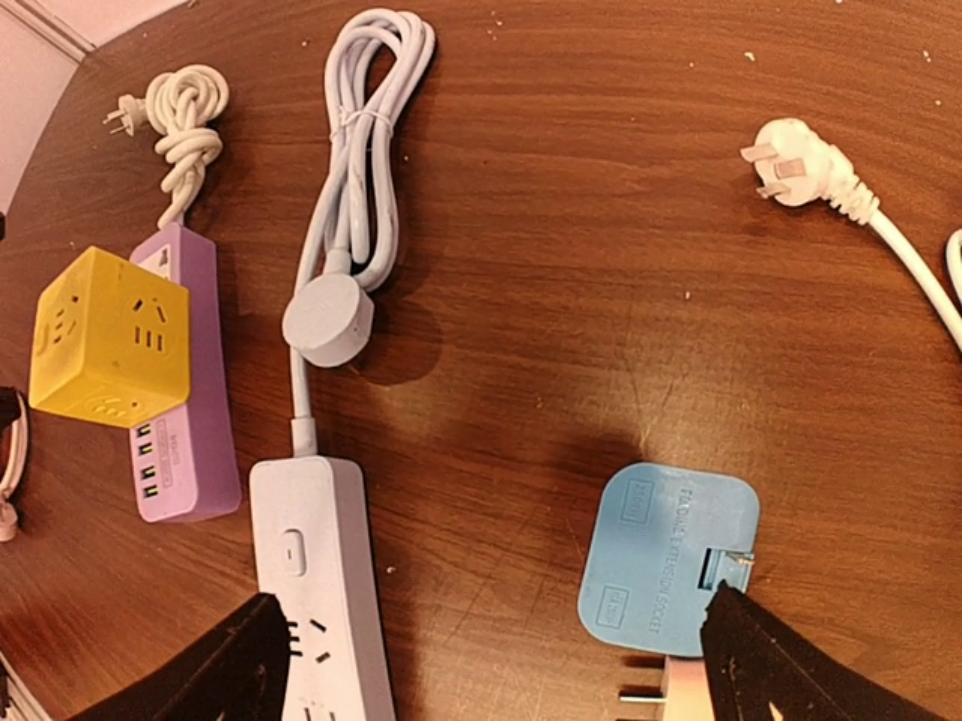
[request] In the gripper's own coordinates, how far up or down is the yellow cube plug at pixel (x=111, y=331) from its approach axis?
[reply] up by 0.029 meters
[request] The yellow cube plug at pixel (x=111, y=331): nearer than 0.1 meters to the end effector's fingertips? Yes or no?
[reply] no
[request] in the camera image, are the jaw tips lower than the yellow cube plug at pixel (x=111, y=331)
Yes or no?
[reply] yes
